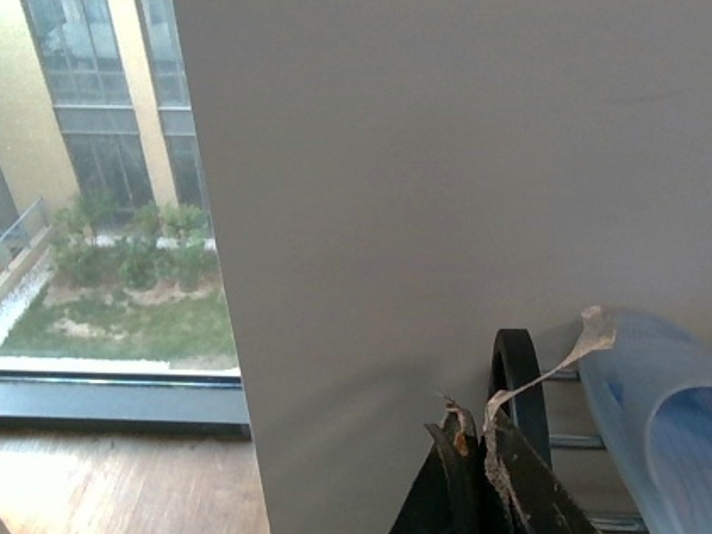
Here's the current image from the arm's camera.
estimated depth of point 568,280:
0.464 m.
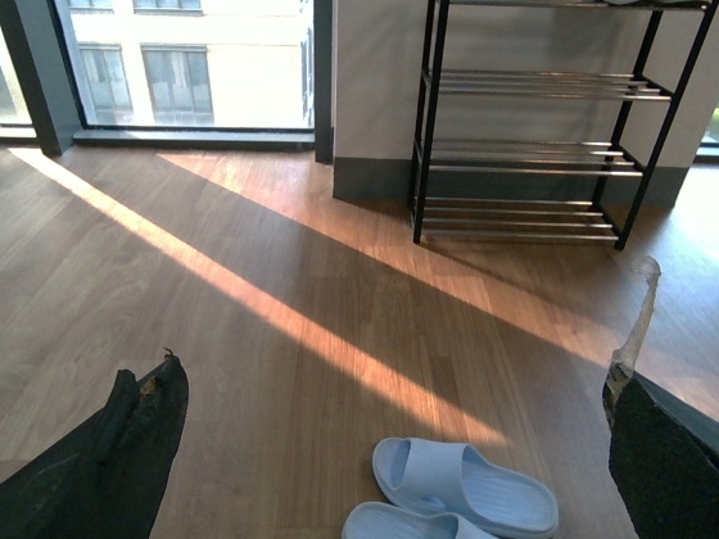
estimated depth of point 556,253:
1.080 m.
